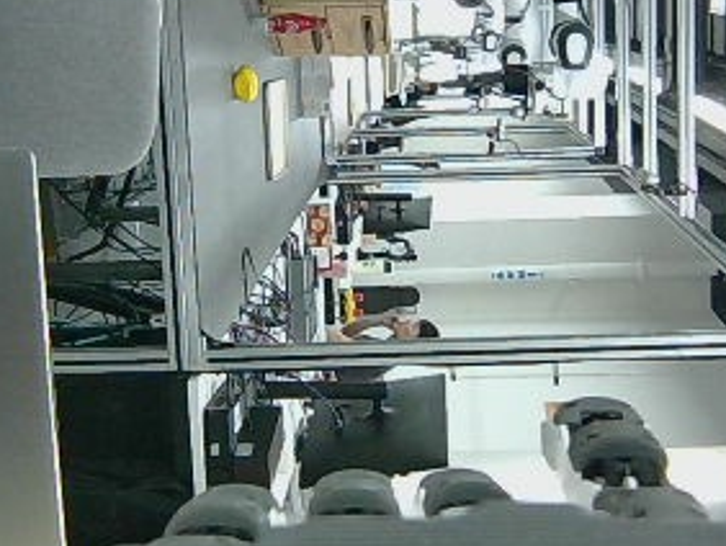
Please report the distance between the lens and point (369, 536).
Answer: 4.6 inches
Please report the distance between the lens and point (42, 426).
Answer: 33.9 inches
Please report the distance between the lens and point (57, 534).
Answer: 35.1 inches
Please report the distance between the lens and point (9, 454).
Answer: 34.1 inches
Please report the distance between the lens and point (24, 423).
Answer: 33.8 inches
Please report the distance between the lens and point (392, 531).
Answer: 4.6 inches
